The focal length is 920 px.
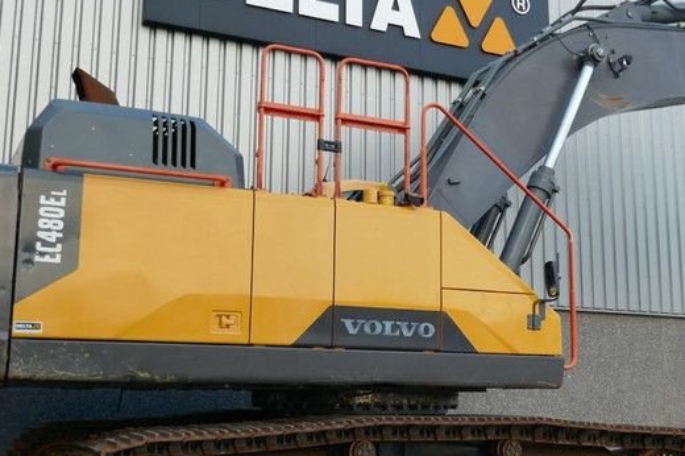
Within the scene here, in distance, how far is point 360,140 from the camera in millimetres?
10420

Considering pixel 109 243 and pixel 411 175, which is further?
pixel 411 175

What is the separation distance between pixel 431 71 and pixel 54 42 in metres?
4.27

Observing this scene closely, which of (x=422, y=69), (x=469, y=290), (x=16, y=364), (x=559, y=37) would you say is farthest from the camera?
(x=422, y=69)

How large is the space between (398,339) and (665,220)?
7.49 meters

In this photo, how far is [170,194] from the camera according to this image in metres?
5.39

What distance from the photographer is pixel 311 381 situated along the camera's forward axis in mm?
5535

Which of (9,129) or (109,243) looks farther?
(9,129)

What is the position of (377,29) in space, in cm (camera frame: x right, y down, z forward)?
(41, -229, 1060)

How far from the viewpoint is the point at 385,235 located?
19.1 feet

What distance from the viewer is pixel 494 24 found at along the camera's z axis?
11345mm

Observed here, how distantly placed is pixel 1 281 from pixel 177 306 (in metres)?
0.94

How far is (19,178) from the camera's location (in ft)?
17.0

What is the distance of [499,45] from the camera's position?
37.3 ft

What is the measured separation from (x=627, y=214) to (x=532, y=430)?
6.15 meters

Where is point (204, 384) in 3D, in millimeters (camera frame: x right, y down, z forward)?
(-798, 909, 5396)

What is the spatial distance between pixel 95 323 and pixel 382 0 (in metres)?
6.62

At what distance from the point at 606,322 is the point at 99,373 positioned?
771cm

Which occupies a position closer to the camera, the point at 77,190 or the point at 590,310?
the point at 77,190

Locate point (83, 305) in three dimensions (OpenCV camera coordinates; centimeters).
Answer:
(-142, 42, 514)

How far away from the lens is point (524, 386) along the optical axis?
6.11 metres

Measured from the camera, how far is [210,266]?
5.39 m

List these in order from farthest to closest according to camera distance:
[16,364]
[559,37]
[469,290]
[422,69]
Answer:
[422,69] → [559,37] → [469,290] → [16,364]
